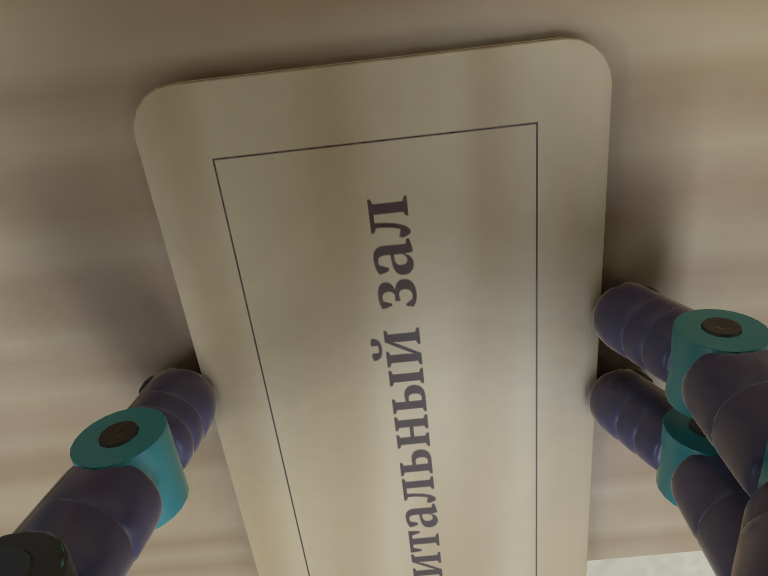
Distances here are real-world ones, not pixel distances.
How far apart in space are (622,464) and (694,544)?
3.4cm

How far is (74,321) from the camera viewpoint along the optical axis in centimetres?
11.6

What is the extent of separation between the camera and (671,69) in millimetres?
97

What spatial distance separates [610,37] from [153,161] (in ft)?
0.260

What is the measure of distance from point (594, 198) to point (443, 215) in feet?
0.088

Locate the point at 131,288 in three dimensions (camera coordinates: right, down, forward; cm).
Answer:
(-4.9, 0.0, 11.3)

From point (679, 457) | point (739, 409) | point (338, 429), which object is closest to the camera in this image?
point (739, 409)

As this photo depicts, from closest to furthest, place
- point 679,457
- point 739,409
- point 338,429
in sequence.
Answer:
point 739,409 < point 679,457 < point 338,429

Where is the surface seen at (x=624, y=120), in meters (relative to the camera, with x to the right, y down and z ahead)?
(0.042, -0.029, 0.101)

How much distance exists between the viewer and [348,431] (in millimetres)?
123

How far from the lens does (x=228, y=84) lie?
0.094m

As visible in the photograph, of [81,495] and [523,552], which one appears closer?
[81,495]

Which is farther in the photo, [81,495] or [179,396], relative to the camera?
[179,396]

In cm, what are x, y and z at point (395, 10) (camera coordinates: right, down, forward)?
(0.2, -4.5, 9.3)

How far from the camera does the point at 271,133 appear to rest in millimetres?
97

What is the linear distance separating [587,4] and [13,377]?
13.1 centimetres

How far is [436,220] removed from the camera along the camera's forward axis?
104mm

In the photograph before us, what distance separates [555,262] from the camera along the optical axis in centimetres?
10.7

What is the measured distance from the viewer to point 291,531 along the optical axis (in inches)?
5.30

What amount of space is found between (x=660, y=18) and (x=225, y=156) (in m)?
0.075

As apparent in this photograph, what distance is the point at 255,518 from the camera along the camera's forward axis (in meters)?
0.133

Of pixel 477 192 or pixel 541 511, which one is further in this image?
pixel 541 511
